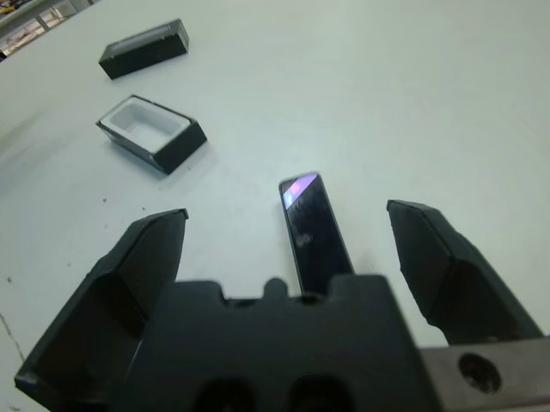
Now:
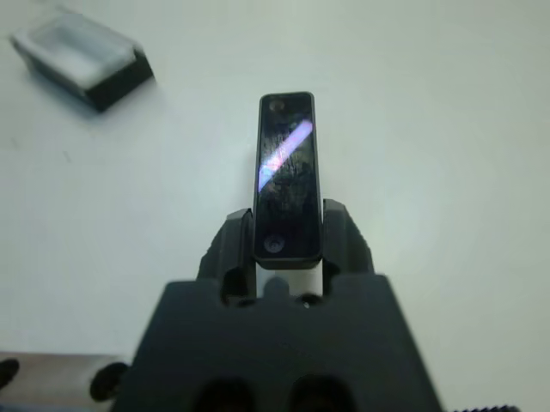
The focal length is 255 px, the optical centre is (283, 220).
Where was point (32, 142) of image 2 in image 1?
[118, 202]
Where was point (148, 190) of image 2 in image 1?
[205, 234]
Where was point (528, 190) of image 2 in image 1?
out of view
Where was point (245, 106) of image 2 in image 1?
[280, 154]
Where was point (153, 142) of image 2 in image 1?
[208, 193]
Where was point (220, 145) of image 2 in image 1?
[261, 190]
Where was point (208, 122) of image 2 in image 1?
[250, 172]
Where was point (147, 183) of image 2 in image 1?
[204, 228]
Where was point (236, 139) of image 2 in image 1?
[274, 184]
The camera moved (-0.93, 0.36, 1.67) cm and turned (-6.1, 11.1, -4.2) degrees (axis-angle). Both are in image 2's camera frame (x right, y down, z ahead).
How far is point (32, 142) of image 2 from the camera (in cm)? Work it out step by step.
Match in image 1: (118, 202)
Lens distortion: too large to triangulate
Estimated depth ≈ 16.0 cm
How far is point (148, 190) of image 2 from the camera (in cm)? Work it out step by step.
Match in image 1: (205, 234)
Lens distortion: small
Corrected for the turn = (205, 234) rotated by (6.1, -11.1, 4.2) degrees = (147, 199)
Shift in y = 199 - 190 = 9 px, too small to triangulate
Estimated depth ≈ 14.4 cm
